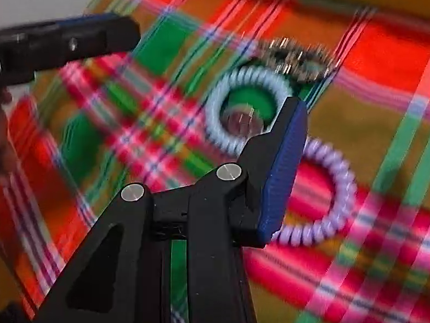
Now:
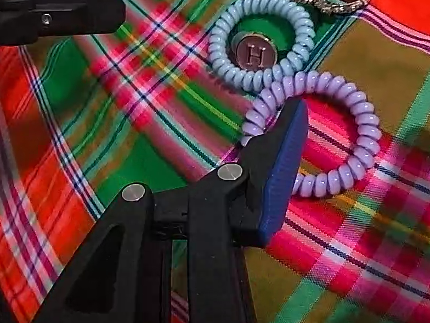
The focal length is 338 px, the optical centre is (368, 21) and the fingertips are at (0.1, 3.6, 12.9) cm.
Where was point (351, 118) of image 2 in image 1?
[329, 176]
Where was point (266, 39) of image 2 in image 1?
[252, 110]
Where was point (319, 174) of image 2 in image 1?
[306, 225]
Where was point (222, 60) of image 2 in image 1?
[218, 131]
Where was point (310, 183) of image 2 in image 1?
[298, 233]
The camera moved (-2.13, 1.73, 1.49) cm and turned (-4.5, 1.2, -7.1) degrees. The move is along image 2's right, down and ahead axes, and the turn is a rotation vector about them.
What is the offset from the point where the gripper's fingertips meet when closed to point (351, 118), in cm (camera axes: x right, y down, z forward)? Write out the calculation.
Match in image 1: (329, 176)
Lens distortion: too large to triangulate
Depth by eye ≈ 13.4 cm
Right of the camera = (x − centre x) × depth / focal length = (351 − 368) × 13.4 / 338 = -0.7 cm
Down from the camera = (y − centre y) × depth / focal length = (118 − 21) × 13.4 / 338 = 3.8 cm
Offset = (right, down, depth) − fingertips = (-0.7, 3.8, 13.4) − (0.1, 3.6, 12.9) = (-0.8, 0.2, 0.5) cm
Between the fingers? yes
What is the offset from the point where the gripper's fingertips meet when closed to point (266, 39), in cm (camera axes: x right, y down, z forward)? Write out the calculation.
Match in image 1: (252, 110)
Lens distortion: too large to triangulate
Depth by eye ≈ 14.6 cm
Right of the camera ≈ -4.6 cm
Down from the camera ≈ 0.8 cm
Offset = (right, down, depth) − fingertips = (-4.6, 0.8, 14.6) − (0.1, 3.6, 12.9) = (-4.7, -2.8, 1.7) cm
Between the fingers? no
